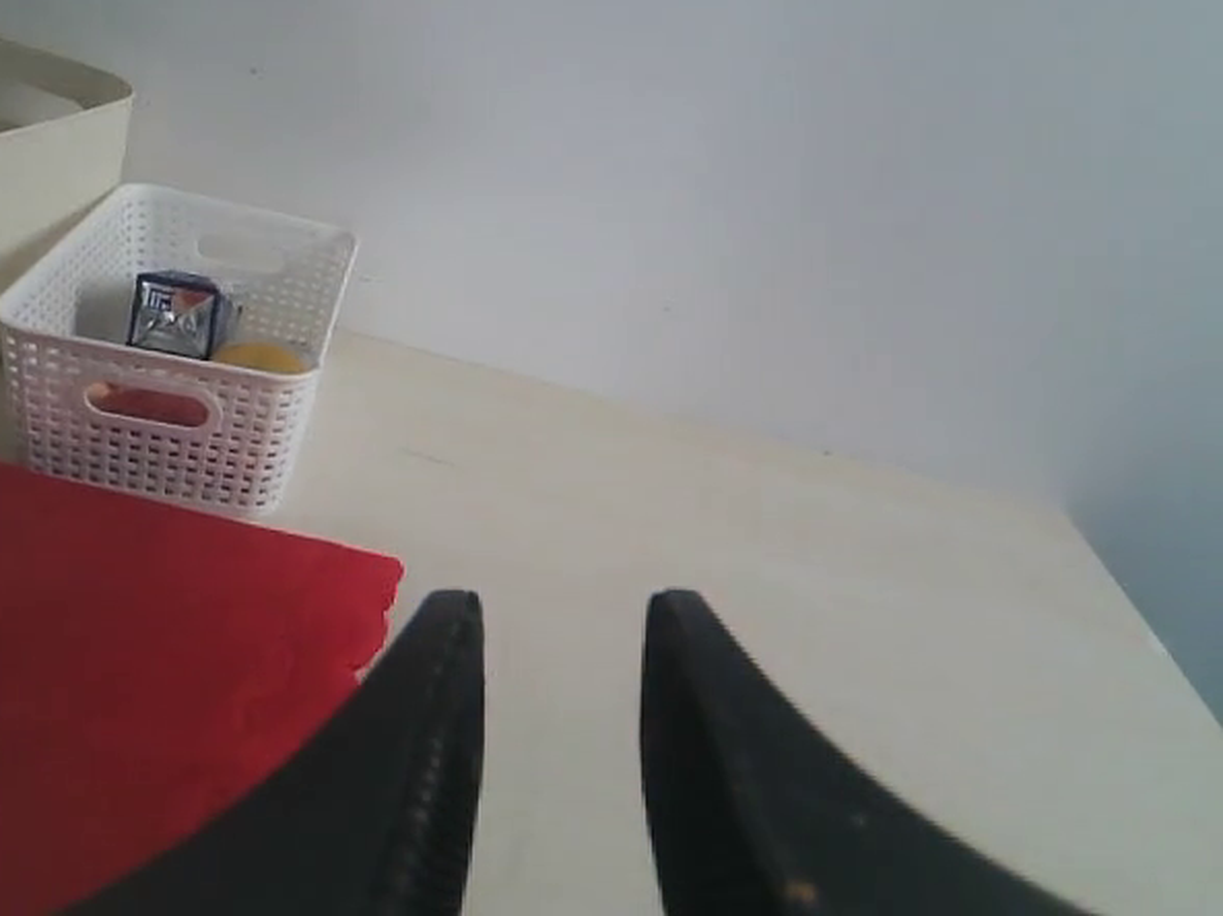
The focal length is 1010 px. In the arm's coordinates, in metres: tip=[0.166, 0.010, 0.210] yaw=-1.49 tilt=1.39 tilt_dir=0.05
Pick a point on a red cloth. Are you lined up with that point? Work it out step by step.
Red cloth: at (120, 659)
Spot straight below the gripper: below the picture
Offset right in the picture ~ -0.120 m
Offset up in the picture ~ 0.206 m
Picture right, in the arm's axes = (cos(yaw), sin(yaw)) = (cos(-1.49), sin(-1.49)) = (0.081, -0.997)
Picture up, in the arm's axes = (-sin(yaw), cos(yaw)) = (0.997, 0.081)
Move = offset right * picture right + offset up * picture up = -0.120 * (0.081, -0.997) + 0.206 * (0.997, 0.081) = (0.196, 0.136) m
New position = tip + move = (0.166, 0.010) + (0.196, 0.136) = (0.362, 0.146) m
Length of the move = sqrt(0.196**2 + 0.136**2) = 0.239 m
Lined up (within 0.02 m)? 0.239 >= 0.02, so no
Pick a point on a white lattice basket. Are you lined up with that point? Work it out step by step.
White lattice basket: at (225, 461)
Spot straight below the gripper: below the picture
Offset right in the picture ~ -0.112 m
Offset up in the picture ~ 0.320 m
Picture right, in the arm's axes = (cos(yaw), sin(yaw)) = (cos(-1.49), sin(-1.49)) = (0.081, -0.997)
Picture up, in the arm's axes = (-sin(yaw), cos(yaw)) = (0.997, 0.081)
Move = offset right * picture right + offset up * picture up = -0.112 * (0.081, -0.997) + 0.320 * (0.997, 0.081) = (0.310, 0.138) m
New position = tip + move = (0.166, 0.010) + (0.310, 0.138) = (0.476, 0.148) m
Length of the move = sqrt(0.310**2 + 0.138**2) = 0.339 m
Lined up (within 0.02 m)? 0.339 >= 0.02, so no
